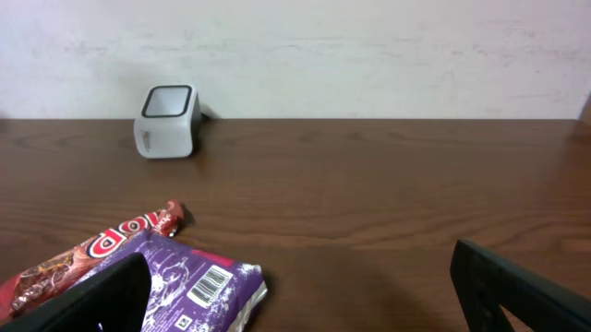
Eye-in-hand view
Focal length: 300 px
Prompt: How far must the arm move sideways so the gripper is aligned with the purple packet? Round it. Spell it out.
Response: left six centimetres

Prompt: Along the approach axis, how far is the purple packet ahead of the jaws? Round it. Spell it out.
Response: eight centimetres

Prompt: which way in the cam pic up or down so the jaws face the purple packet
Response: down

